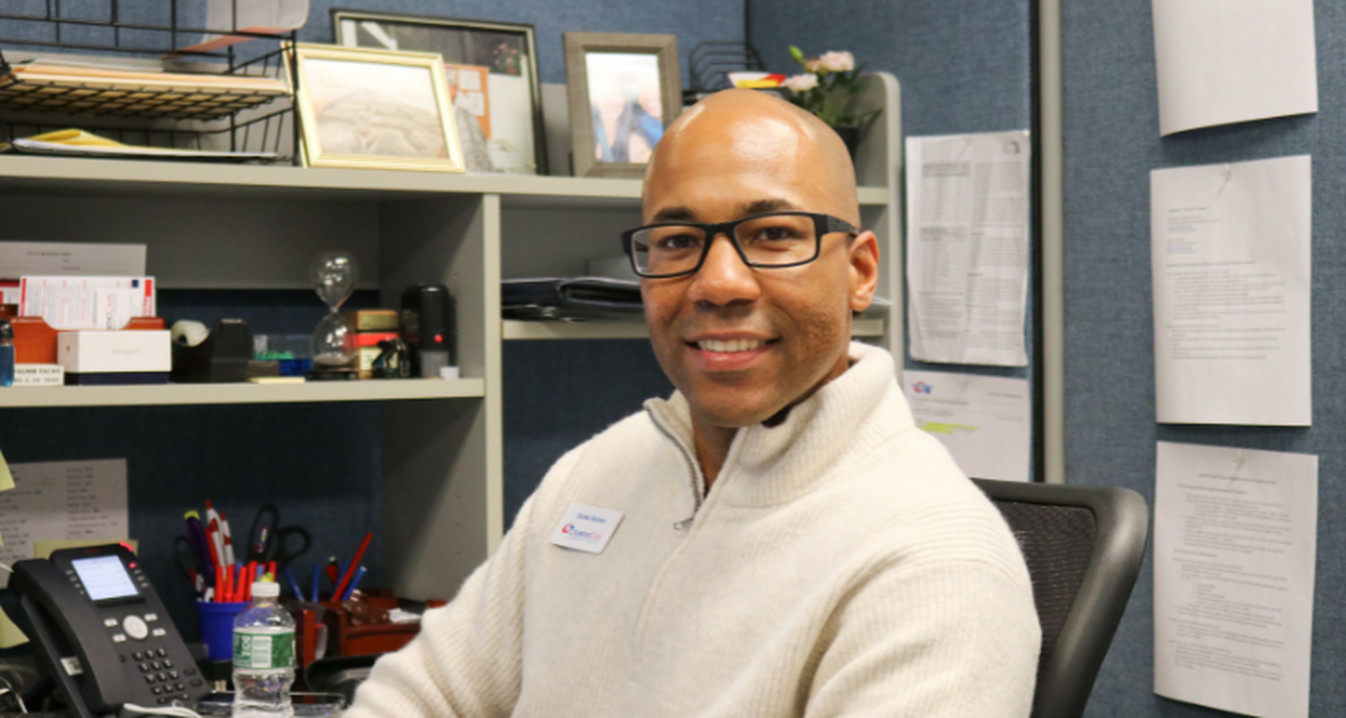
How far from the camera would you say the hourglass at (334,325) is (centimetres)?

about 226.6 cm

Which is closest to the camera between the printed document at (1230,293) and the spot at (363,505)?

the printed document at (1230,293)

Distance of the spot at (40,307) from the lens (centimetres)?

about 208.7 cm

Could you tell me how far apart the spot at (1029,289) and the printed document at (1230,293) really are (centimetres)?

about 27.9 cm

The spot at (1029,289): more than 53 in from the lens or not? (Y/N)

Y

